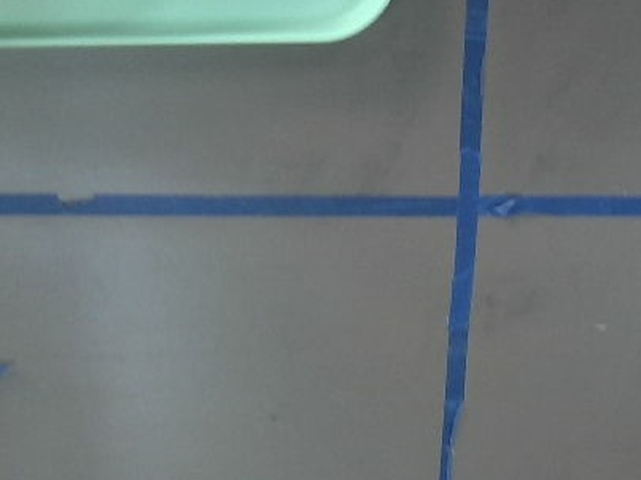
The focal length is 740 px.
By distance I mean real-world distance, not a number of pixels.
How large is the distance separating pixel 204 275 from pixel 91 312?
0.186ft

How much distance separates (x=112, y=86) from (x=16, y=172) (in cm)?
5.9

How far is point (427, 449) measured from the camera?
15.02 inches

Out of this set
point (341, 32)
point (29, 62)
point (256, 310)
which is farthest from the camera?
point (256, 310)

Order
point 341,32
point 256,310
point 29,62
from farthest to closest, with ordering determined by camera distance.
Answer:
point 256,310 → point 29,62 → point 341,32

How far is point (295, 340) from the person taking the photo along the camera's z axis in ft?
1.194

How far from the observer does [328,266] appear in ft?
1.163

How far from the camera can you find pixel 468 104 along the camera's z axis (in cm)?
33.6

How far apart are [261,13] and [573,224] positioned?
17.6 cm

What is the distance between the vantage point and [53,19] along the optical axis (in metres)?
0.321

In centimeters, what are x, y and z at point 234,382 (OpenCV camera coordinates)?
(-4.3, 7.1, 36.9)

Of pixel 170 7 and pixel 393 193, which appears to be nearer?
pixel 170 7

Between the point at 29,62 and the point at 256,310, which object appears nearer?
the point at 29,62

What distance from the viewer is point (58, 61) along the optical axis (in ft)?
1.074

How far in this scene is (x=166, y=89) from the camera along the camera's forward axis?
0.331 metres

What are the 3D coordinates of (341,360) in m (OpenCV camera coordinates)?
(0.010, 0.060, 0.367)

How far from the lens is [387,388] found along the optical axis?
0.372 metres

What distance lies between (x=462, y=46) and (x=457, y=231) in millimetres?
85

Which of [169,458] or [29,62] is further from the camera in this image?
[169,458]

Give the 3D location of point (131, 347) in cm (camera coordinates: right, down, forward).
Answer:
(-9.2, 5.2, 36.2)

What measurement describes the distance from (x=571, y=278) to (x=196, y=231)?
18.4 cm

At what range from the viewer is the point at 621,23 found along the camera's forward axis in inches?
12.90
